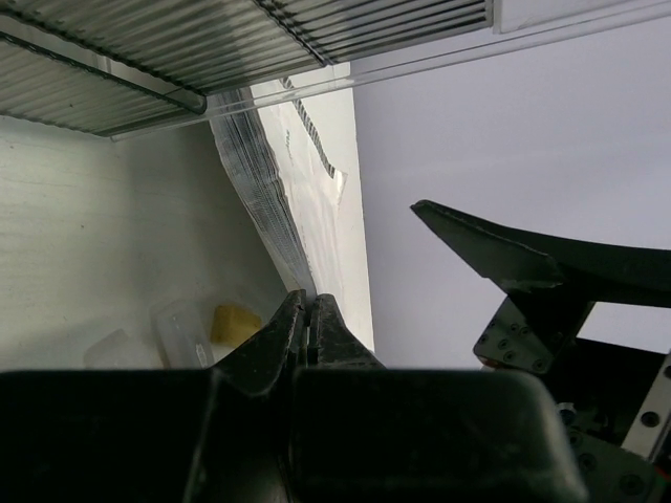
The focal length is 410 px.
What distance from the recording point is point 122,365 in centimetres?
17.2

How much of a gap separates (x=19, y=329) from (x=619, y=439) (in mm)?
218

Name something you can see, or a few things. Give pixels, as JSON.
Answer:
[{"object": "booklet", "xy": [325, 210]}]

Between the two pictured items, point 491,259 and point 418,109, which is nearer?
point 491,259

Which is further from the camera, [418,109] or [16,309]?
[418,109]

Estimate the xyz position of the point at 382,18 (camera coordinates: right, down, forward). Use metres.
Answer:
(0.014, -0.060, 0.102)

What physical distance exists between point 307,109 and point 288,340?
33.1 cm

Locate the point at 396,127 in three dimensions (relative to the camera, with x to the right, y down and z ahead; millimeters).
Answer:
(98, -183, 586)

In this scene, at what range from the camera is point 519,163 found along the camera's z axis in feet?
1.755

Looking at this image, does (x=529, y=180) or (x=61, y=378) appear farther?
(x=529, y=180)

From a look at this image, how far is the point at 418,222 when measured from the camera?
0.580 m

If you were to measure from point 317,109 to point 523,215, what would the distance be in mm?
308

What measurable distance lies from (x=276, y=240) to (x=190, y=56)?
0.258 feet

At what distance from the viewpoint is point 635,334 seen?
499 millimetres

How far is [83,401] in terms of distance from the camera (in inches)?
1.29

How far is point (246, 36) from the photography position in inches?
4.11

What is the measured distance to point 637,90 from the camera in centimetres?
48.7

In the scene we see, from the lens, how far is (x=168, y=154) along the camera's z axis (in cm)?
21.2
